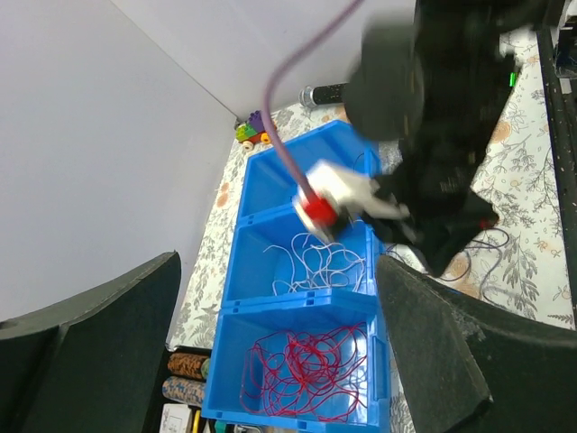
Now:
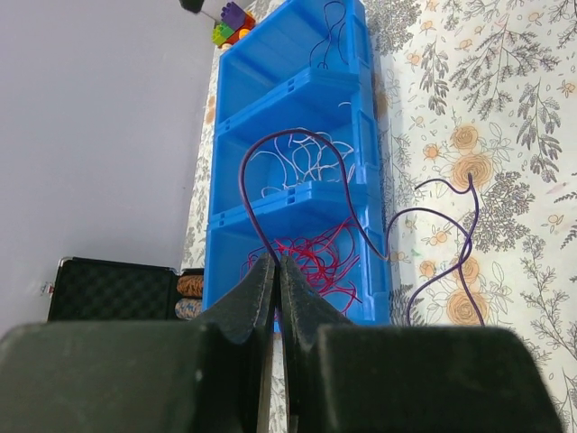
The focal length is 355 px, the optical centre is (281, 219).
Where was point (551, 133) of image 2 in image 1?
[530, 278]
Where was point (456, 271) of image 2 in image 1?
hidden
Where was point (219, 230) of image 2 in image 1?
[231, 316]
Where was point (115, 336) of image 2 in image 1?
on the gripper
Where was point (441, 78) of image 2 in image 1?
hidden
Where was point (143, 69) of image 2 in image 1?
[170, 151]
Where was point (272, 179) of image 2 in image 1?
[280, 271]
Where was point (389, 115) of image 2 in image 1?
hidden
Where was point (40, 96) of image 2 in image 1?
[77, 163]
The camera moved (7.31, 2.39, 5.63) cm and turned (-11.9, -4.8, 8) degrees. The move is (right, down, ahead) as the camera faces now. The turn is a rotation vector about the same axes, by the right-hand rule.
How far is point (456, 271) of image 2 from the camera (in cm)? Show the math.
In image 1: hidden, so can't triangulate
Depth ≈ 37.2 cm
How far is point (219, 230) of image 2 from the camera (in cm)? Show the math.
In image 1: (231, 316)
Lens distortion: small
Corrected for the turn = (231, 316) rotated by (11.9, 4.8, -8) degrees = (271, 243)
Parallax in x = 271 - 219 = 52 px
Pixels from centre = 271 - 281 = -10 px
Depth = (focal length · move right - pixels from centre · move ahead) / parallax = (355 · 7.31 - (-10) · 5.63) / 52 = (2595.05 - (-56.3)) / 52 = 2651.35 / 52 = 51.0 cm
